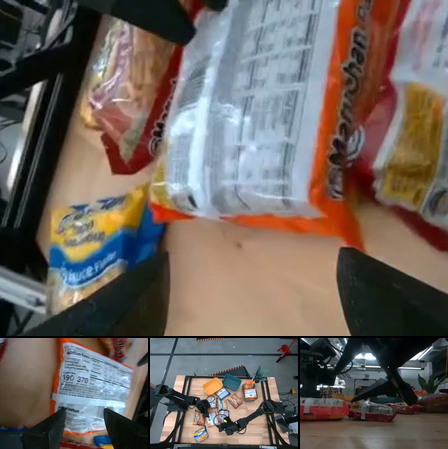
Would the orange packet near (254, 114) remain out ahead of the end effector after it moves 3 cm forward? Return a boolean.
true
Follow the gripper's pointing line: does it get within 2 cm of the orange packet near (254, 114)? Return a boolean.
false
